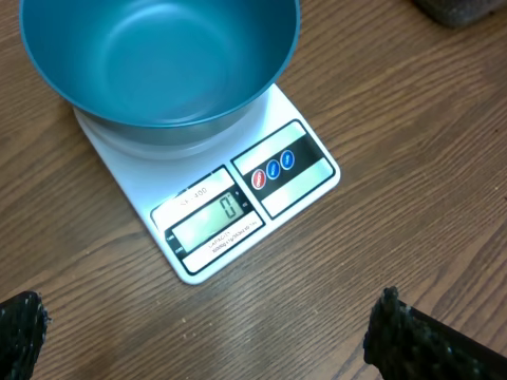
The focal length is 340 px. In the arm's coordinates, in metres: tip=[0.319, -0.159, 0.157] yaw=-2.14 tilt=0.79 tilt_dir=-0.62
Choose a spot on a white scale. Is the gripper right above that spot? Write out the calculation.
White scale: at (214, 190)
Where the gripper would land: (198, 310)
Offset right in the picture ≈ 0.009 m
Offset up in the picture ≈ 0.086 m
Picture right, in the arm's axes = (cos(yaw), sin(yaw)) = (cos(-2.14), sin(-2.14)) = (-0.539, -0.842)
Picture up, in the arm's axes = (-sin(yaw), cos(yaw)) = (0.842, -0.539)
Move = offset right × picture right + offset up × picture up = 0.009 × (-0.539, -0.842) + 0.086 × (0.842, -0.539) = (0.068, -0.054) m
Goal = tip + move = (0.319, -0.159) + (0.068, -0.054) = (0.387, -0.213) m
Distance to move = √(0.068² + (-0.054)²) = 0.087 m
Lined up (within 0.02 m)? 0.087 ≥ 0.02, so no
